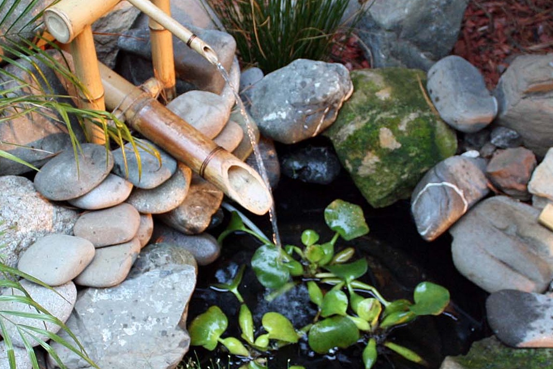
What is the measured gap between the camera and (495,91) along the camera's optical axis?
3.07 m

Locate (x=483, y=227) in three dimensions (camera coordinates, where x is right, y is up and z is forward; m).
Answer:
(0.78, -0.16, 2.85)

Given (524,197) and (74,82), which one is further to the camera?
(524,197)

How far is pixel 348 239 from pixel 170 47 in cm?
98

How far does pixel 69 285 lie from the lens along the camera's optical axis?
234cm

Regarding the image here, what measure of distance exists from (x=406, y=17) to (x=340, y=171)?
2.29 ft

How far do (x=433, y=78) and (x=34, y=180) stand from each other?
160 centimetres

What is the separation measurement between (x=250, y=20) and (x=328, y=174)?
2.27 ft

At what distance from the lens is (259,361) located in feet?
8.22

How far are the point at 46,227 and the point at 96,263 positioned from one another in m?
0.20

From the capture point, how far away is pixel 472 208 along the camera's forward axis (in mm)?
2915

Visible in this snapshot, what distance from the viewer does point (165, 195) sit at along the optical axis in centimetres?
264

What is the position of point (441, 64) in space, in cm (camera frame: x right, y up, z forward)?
(67, 49, 311)

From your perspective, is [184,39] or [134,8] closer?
[184,39]

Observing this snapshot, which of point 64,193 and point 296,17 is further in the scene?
point 296,17

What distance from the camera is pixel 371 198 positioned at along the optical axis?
3021 mm

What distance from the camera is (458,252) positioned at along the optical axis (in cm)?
285

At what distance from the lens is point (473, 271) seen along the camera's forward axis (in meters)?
2.81

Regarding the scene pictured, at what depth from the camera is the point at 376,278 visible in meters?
2.84

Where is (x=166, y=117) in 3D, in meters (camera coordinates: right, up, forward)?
(-0.37, 0.23, 2.60)

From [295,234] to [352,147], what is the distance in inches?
16.4
